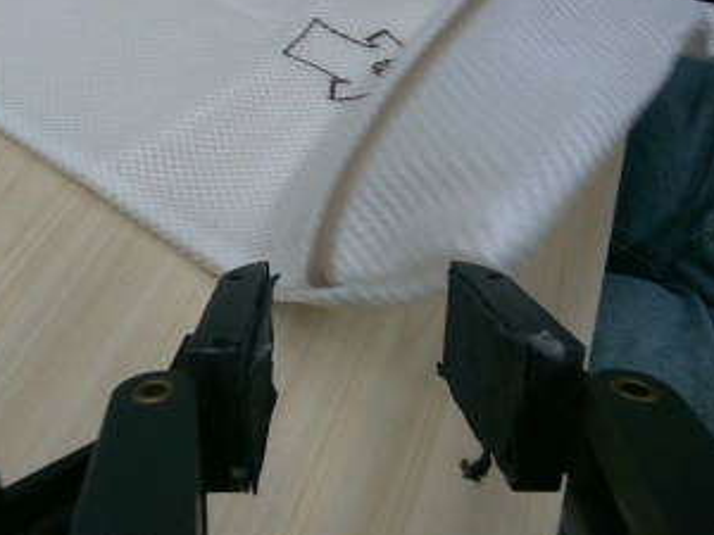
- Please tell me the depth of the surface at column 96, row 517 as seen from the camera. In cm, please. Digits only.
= 4.8
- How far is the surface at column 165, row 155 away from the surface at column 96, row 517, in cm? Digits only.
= 20.8
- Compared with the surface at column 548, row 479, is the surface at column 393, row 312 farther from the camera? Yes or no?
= Yes
